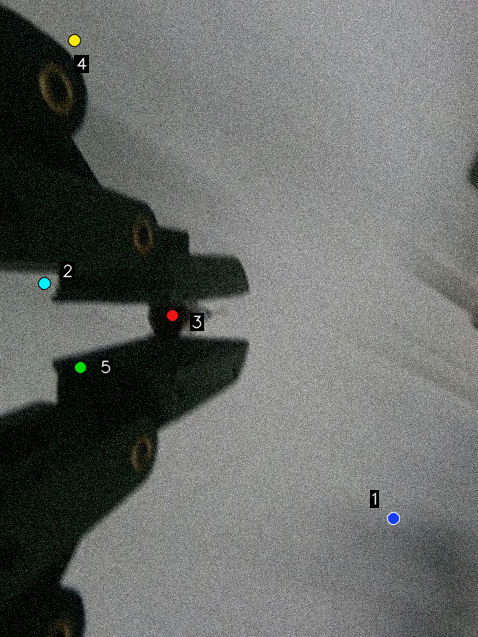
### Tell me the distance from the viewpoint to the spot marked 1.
236 millimeters

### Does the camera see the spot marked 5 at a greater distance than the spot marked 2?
no

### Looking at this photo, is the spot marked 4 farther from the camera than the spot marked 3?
yes

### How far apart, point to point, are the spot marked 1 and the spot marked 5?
213 millimeters

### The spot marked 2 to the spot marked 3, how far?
65 millimeters

